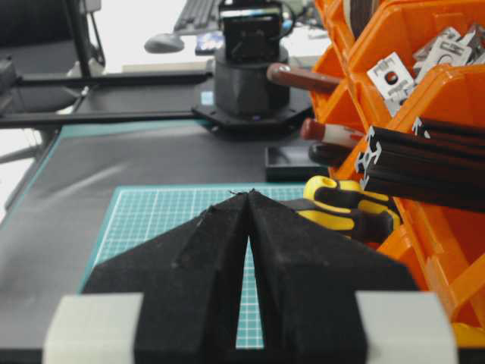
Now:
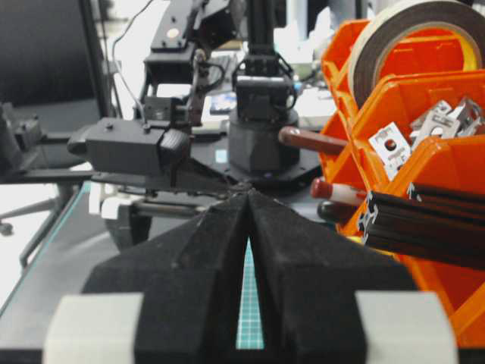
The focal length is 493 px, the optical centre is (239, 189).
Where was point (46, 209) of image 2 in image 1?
[30, 157]
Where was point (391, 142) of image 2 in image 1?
[392, 74]
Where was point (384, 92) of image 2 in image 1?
[385, 18]
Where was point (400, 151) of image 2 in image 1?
[402, 84]
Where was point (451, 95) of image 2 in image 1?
[460, 21]
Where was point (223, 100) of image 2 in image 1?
[209, 39]
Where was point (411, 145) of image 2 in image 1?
[414, 77]
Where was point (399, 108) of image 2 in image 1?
[402, 36]
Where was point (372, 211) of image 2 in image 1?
[374, 149]
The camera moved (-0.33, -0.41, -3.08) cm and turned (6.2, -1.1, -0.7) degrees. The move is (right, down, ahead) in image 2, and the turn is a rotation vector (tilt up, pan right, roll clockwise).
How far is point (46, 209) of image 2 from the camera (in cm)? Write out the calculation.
Same point in image 1: (30, 157)
Lens distortion: small
Without the rotation = (30, 157) rotated by (-6.2, 1.1, 0.7) degrees = (41, 208)
Disparity in x = 41 - 46 = -5 px, too small to triangulate
Estimated depth ≈ 196.9 cm
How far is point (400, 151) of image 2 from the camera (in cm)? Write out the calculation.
Same point in image 1: (402, 84)
Lens distortion: small
Without the rotation = (402, 84) rotated by (-6.2, 1.1, 0.7) degrees = (411, 140)
Disparity in x = 411 - 400 = 11 px
Pixels from centre = 411 - 239 = 172 px
Depth = (focal length · move right - pixels from centre · move ahead) / disparity = (493 · (-0.33) - 172 · (-3.08)) / 11 = (-162.69 - (-529.76)) / 11 = 367.07 / 11 = 33.4 cm
